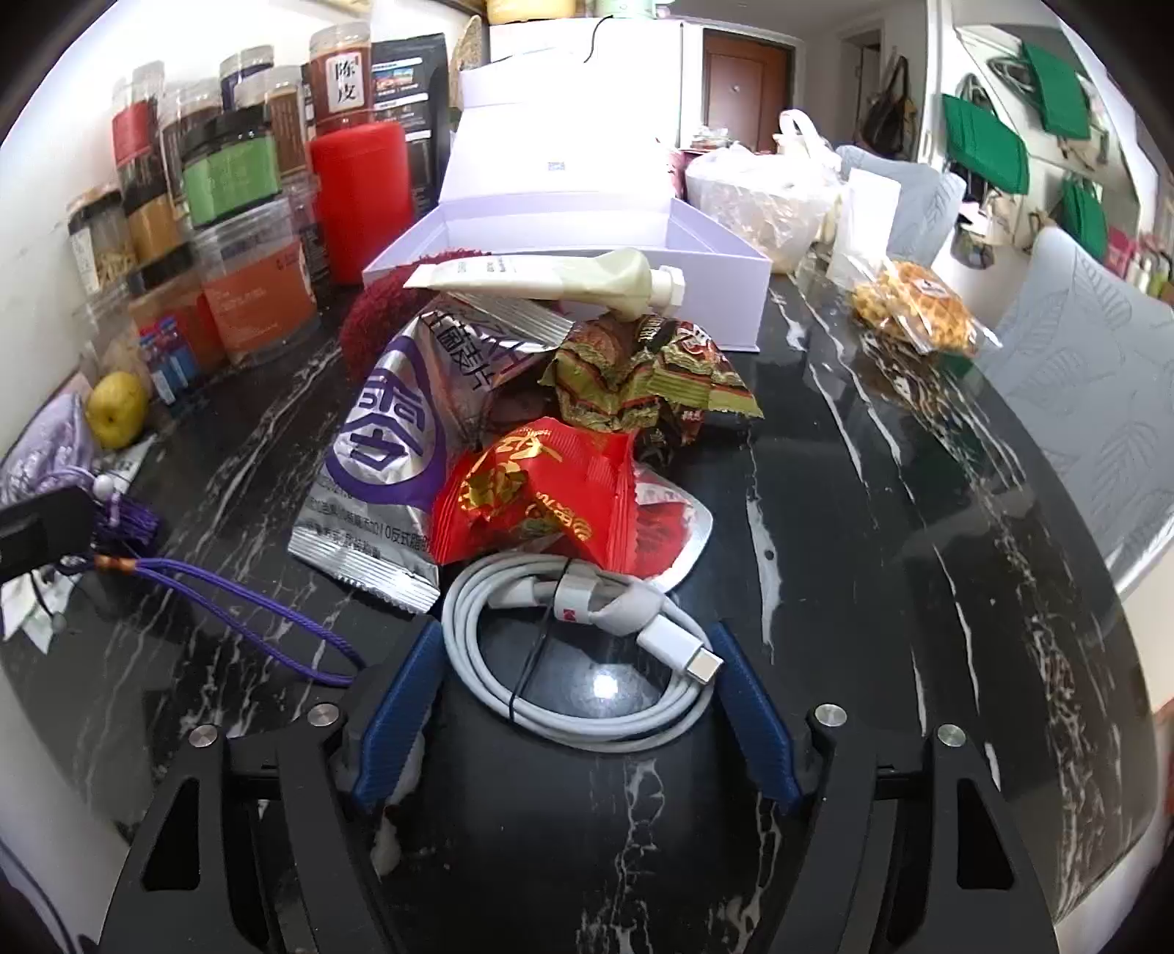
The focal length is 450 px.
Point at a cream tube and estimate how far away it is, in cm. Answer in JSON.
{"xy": [617, 279], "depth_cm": 14.1}
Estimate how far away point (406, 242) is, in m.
0.255
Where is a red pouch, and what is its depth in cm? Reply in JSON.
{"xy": [548, 478], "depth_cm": 11.4}
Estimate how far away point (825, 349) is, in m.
0.254
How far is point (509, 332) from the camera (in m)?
0.144
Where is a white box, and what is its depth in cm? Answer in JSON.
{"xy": [727, 273], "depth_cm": 20.8}
